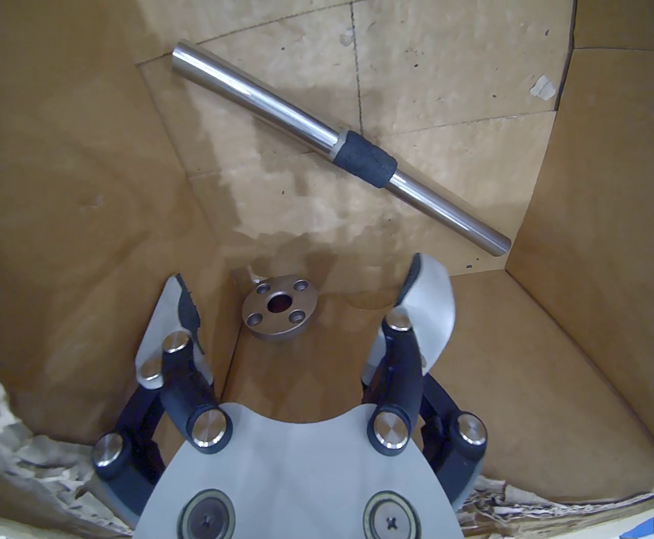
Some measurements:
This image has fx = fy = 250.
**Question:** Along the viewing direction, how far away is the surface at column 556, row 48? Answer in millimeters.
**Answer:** The camera is 359 mm from the surface at column 556, row 48.

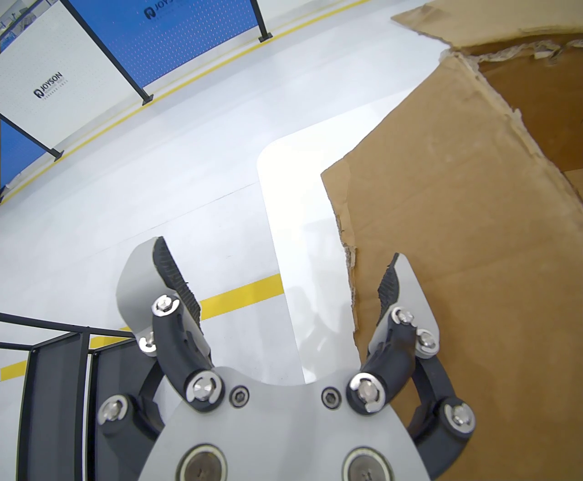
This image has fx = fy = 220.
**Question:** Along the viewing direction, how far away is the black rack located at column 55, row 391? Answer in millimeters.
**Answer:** The camera is 631 mm from the black rack located at column 55, row 391.

